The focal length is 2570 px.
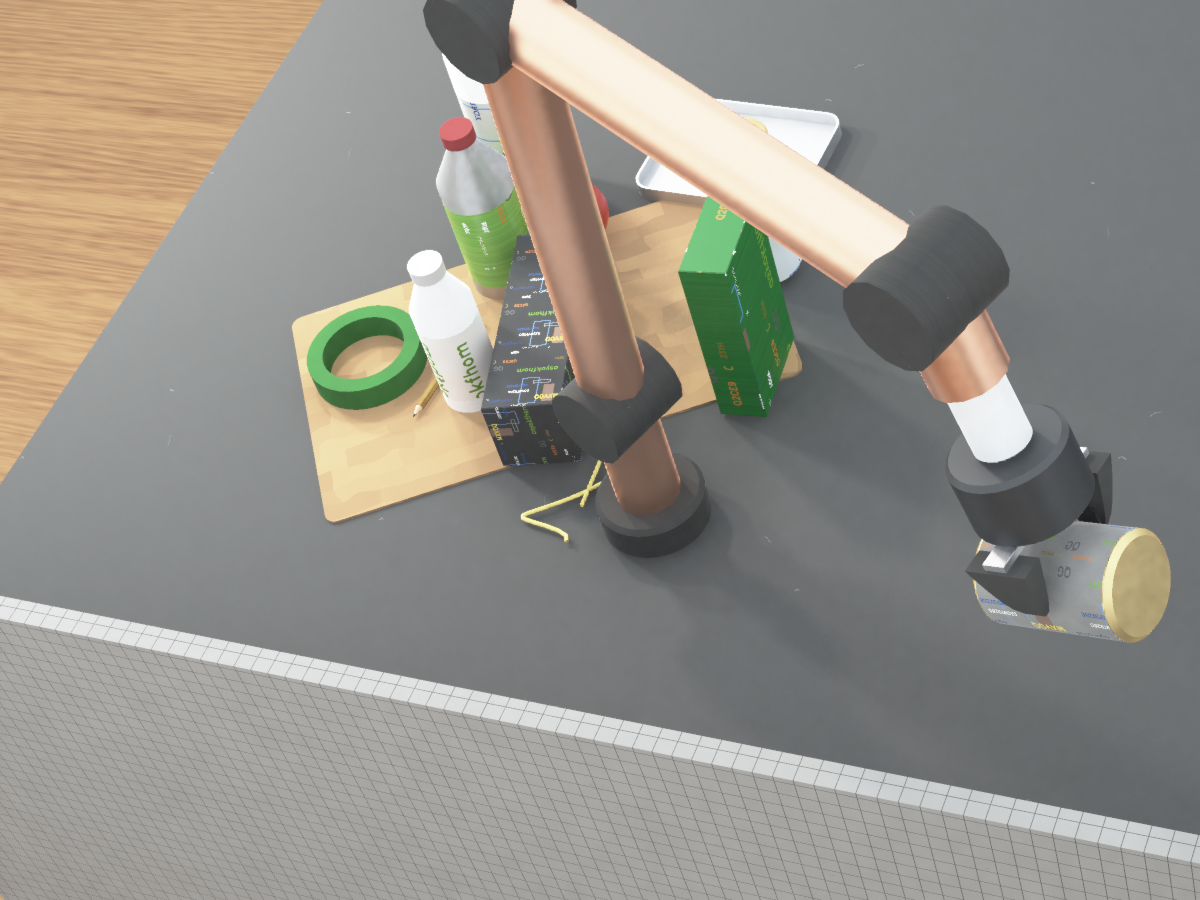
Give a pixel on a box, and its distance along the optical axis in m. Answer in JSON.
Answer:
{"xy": [736, 310], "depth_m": 2.066}

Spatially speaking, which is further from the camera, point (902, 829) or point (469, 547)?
point (469, 547)

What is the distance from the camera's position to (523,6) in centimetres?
167.8

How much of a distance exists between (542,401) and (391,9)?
0.705 metres

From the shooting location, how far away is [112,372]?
7.868 ft

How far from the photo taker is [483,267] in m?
2.306

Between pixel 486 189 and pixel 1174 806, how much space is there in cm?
81.4

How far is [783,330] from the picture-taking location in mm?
2183

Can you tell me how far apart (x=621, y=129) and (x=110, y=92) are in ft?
7.780

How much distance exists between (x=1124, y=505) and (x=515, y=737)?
0.536 meters

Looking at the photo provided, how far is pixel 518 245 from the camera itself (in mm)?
2265

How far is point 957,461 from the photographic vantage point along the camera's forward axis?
1640 millimetres

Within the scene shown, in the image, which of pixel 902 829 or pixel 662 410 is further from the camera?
pixel 662 410

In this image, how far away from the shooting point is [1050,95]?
2.344 m

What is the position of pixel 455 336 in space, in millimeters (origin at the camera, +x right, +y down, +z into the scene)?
(-122, -96, 2179)

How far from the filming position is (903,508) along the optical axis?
2.061m

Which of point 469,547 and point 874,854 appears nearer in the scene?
point 874,854

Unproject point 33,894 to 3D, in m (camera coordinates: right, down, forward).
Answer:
(-0.529, 0.415, 2.404)
